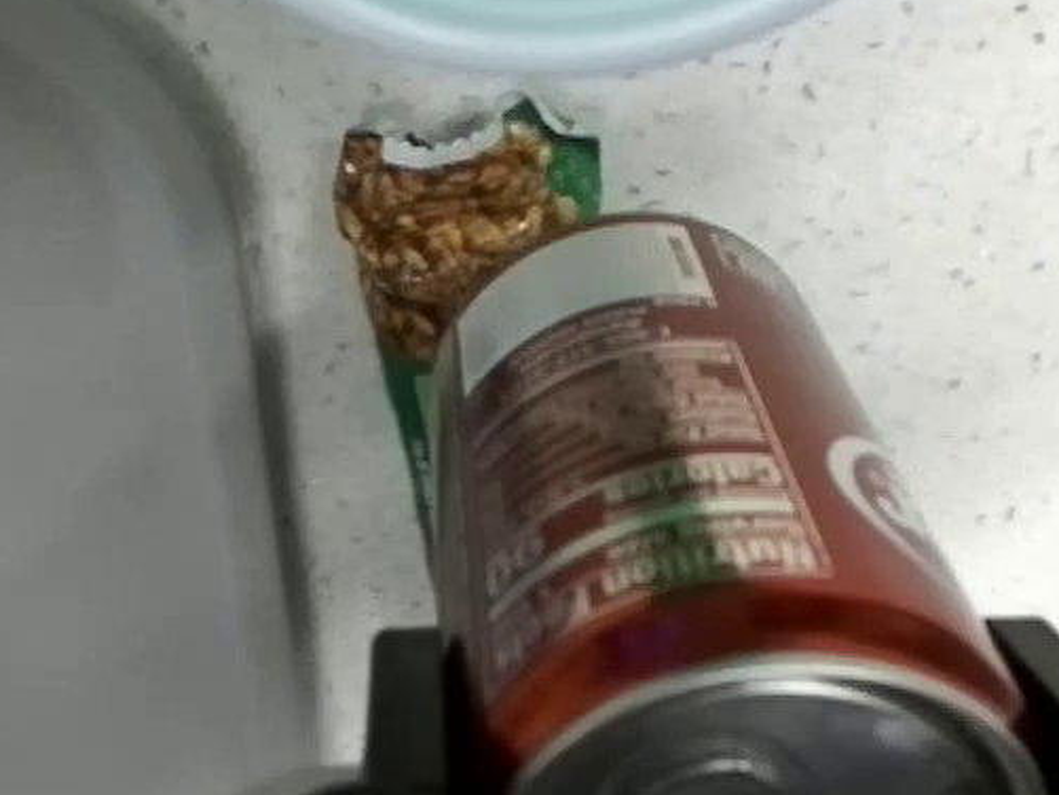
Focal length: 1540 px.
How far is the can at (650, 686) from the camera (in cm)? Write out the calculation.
Physical span ≈ 5.0 cm
Endpoints: (489, 774), (929, 535)
Span in the image = √((929 − 489)² + (774 − 535)²) = 501 px
Depth = focal length × physical span / span in the image = 1540 × 5.0 / 501 = 15.4 cm
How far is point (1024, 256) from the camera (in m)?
0.291
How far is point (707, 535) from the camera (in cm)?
14.4
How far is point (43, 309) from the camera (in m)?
0.276
